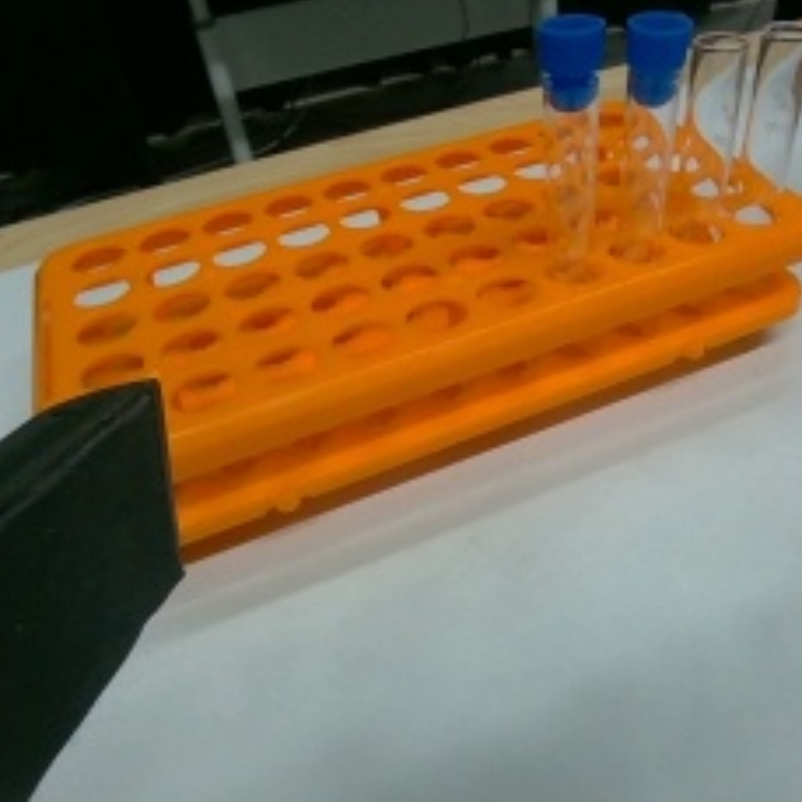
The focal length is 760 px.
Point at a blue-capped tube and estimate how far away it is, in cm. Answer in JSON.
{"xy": [572, 33], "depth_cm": 18.1}
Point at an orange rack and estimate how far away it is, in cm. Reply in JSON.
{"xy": [341, 309], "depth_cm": 23.3}
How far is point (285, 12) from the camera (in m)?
1.555
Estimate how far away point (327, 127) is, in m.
2.005
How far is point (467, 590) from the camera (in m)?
0.207
